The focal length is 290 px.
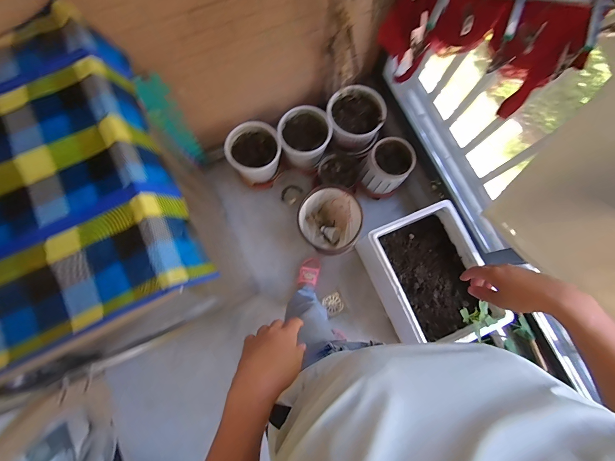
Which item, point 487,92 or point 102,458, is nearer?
point 487,92

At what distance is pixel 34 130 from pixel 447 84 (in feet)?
4.245

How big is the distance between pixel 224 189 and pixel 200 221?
408 millimetres

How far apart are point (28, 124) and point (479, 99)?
50.77 inches

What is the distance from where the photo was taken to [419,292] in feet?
3.638

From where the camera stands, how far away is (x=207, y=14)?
83.7 centimetres

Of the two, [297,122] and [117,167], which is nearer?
[117,167]

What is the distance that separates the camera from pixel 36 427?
954 mm

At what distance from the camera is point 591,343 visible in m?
0.332

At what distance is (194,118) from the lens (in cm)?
114.6

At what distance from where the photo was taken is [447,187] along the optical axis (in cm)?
118.6

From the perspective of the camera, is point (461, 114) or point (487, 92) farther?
point (461, 114)

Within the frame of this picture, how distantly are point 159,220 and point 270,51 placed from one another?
84.5cm

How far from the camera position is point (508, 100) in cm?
66.3

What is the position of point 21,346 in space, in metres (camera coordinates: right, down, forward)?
(-0.447, 0.182, 0.456)

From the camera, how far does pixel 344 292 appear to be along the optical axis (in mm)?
1331

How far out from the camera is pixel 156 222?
1.670ft

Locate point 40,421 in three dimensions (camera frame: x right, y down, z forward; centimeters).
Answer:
(-88.9, 63.7, 97.0)

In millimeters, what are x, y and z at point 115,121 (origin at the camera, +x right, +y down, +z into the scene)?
(-360, -204, 549)

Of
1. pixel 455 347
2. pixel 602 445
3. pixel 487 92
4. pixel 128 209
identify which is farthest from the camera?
pixel 487 92

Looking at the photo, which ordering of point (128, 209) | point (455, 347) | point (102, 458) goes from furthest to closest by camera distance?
point (102, 458) → point (128, 209) → point (455, 347)

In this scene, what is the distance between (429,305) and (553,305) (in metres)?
0.788

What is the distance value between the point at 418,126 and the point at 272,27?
688 millimetres
